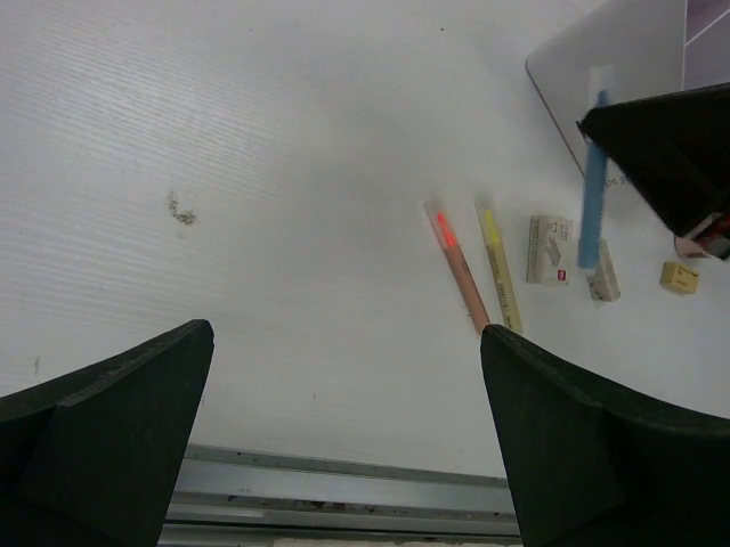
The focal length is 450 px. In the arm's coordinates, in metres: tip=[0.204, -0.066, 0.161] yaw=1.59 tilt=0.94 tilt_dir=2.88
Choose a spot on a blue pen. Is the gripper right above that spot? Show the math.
Blue pen: pixel (594, 187)
Spot straight below the gripper: (270, 307)
Error right in the image: about 0.158 m
Error up in the image: about 0.069 m
Image right, in the arm's axes = (cos(yaw), sin(yaw)) = (cos(1.59), sin(1.59)) = (-0.019, 1.000)
Image up, in the arm's axes = (-sin(yaw), cos(yaw)) = (-1.000, -0.019)
Move = error right * image right + error up * image up = 0.158 * (-0.019, 1.000) + 0.069 * (-1.000, -0.019) = (-0.072, 0.157) m
Goal = tip + move = (0.204, -0.066) + (-0.072, 0.157) = (0.132, 0.091) m
Distance to move = sqrt((-0.072)^2 + 0.157^2) = 0.173 m
Lined up (within 0.02 m)? 0.173 >= 0.02, so no
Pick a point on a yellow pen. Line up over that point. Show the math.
Yellow pen: pixel (495, 250)
Spot straight below the gripper: (270, 307)
Error right in the image: about 0.171 m
Error up in the image: about 0.042 m
Image right, in the arm's axes = (cos(yaw), sin(yaw)) = (cos(1.59), sin(1.59)) = (-0.019, 1.000)
Image up, in the arm's axes = (-sin(yaw), cos(yaw)) = (-1.000, -0.019)
Move = error right * image right + error up * image up = 0.171 * (-0.019, 1.000) + 0.042 * (-1.000, -0.019) = (-0.045, 0.170) m
Goal = tip + move = (0.204, -0.066) + (-0.045, 0.170) = (0.159, 0.104) m
Distance to move = sqrt((-0.045)^2 + 0.170^2) = 0.176 m
Lined up before the move (within 0.02 m)? 0.176 >= 0.02, so no
